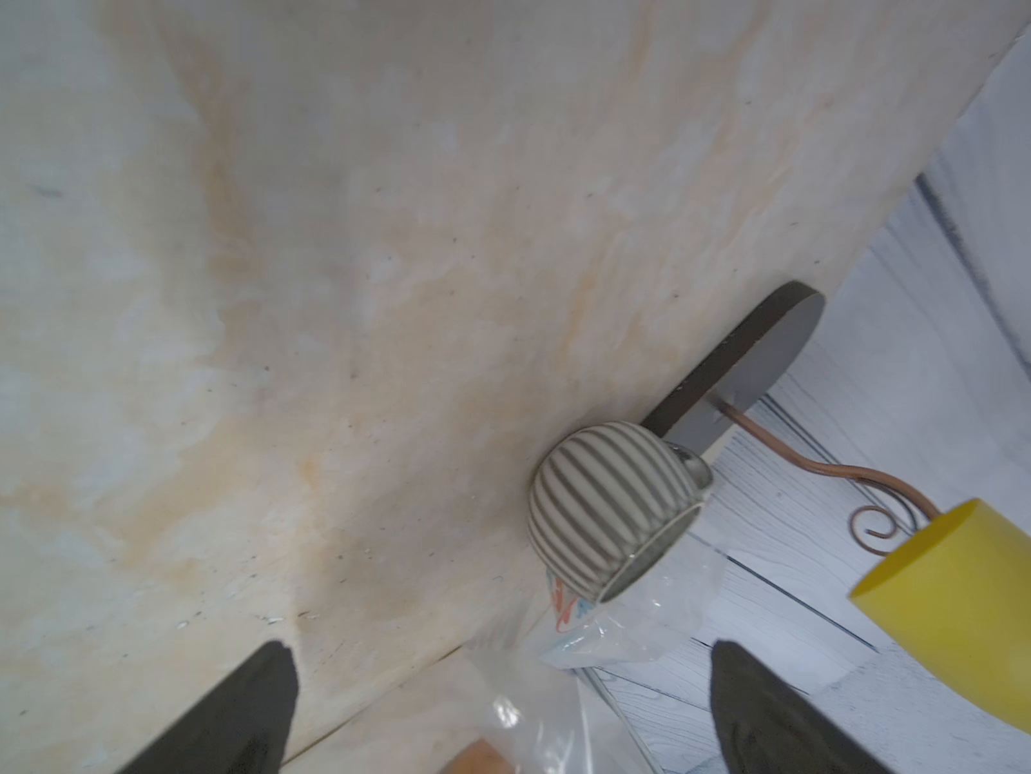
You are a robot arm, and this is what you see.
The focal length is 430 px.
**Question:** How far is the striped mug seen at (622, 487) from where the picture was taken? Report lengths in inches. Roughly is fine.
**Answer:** about 9 inches

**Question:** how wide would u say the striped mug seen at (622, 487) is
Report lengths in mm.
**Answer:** about 96 millimeters

